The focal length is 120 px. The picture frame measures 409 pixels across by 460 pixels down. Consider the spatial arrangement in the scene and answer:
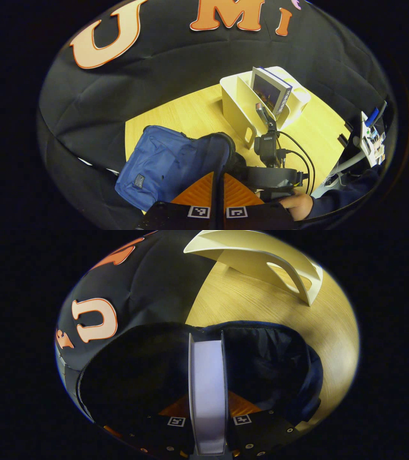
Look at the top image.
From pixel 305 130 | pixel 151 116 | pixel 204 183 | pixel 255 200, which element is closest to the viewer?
pixel 255 200

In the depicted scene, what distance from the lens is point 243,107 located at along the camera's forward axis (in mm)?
490

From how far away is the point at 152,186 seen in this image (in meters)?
0.25

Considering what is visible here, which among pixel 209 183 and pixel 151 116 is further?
pixel 151 116

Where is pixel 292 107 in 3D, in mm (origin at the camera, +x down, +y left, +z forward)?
(-44, -334, 369)

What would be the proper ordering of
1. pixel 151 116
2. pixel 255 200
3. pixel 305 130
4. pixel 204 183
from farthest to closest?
pixel 151 116 → pixel 305 130 → pixel 204 183 → pixel 255 200

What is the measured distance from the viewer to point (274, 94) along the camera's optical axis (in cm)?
32.0

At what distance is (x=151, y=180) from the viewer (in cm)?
26.7

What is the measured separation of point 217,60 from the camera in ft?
1.72

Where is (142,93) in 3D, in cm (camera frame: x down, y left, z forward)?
(-11.5, 28.4, 49.4)

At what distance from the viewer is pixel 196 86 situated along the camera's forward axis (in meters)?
0.62

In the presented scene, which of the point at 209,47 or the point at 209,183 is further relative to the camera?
the point at 209,47

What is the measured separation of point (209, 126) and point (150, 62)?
1.250 feet

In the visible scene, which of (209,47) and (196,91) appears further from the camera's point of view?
(196,91)

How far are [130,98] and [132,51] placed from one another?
0.25 meters

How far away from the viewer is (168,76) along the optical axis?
0.49 metres

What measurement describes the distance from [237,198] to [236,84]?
447 millimetres

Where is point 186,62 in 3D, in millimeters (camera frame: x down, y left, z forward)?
(-256, 83, 462)

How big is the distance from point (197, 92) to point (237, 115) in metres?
0.35

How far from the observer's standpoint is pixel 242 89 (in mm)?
440

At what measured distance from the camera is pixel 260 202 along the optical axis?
0.06 meters

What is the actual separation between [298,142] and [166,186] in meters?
0.51

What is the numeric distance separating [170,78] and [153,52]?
170 millimetres
